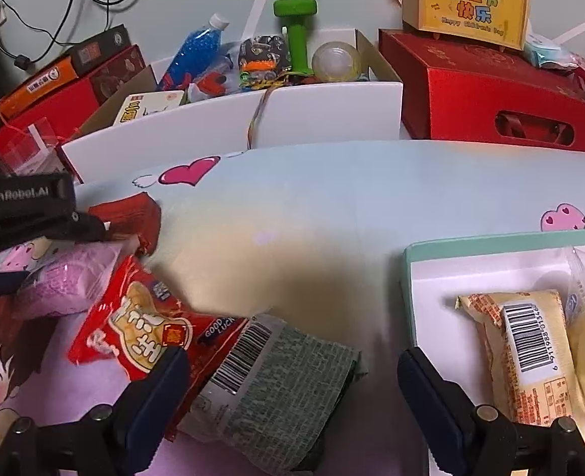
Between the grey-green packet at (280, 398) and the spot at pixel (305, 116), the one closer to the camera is the grey-green packet at (280, 398).
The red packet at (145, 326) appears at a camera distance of 12.7 cm.
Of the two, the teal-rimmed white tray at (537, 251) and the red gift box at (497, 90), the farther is the red gift box.
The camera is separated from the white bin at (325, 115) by 28.6 cm.
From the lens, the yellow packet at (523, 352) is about 9.4 cm away.
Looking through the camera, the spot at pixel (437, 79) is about 28.1 cm away.
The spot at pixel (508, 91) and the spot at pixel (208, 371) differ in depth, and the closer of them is the spot at pixel (208, 371).
